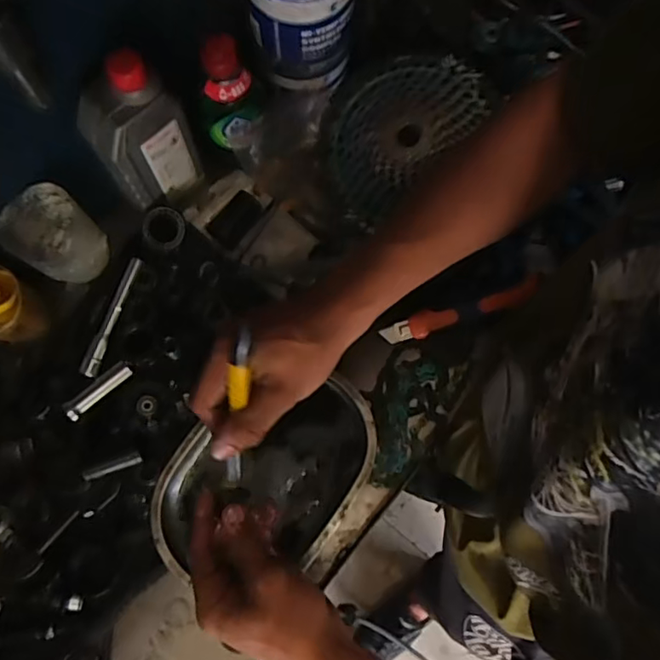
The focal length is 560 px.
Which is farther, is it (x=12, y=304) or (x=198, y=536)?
(x=12, y=304)

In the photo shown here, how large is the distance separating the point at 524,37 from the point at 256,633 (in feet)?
2.003

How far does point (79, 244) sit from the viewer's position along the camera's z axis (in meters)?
0.546

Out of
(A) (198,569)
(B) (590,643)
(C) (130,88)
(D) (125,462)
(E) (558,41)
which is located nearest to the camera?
(B) (590,643)

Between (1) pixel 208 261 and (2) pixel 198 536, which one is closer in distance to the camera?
(2) pixel 198 536

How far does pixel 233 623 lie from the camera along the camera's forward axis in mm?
371

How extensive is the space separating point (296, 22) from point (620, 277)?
356 mm

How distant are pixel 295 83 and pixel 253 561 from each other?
449 millimetres

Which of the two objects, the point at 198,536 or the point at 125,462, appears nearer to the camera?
the point at 198,536

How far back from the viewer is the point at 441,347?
0.553 m

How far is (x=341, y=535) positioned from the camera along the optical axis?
0.514m

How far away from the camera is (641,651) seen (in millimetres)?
265

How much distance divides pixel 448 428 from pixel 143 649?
337 millimetres

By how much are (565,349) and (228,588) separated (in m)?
0.278

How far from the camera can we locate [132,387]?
541 mm

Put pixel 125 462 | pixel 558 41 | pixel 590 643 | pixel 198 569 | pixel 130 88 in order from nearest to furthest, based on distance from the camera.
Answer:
pixel 590 643, pixel 198 569, pixel 130 88, pixel 125 462, pixel 558 41

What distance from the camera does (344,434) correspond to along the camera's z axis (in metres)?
0.539

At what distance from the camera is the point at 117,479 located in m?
0.523

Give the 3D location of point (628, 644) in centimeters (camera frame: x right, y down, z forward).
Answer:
(15.0, 15.9, 28.0)

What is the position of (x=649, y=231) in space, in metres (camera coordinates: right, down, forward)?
(0.151, -0.047, 0.262)

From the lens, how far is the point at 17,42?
1.229ft

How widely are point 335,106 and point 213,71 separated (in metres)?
0.149

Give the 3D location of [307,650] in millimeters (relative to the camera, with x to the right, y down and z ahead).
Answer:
(-15, 211, 366)
